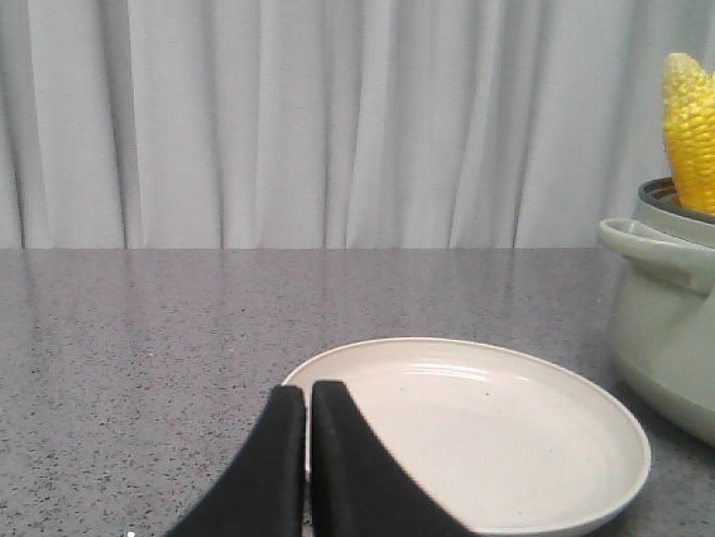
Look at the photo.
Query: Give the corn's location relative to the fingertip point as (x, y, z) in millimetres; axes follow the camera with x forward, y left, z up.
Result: (226, -214, 125)
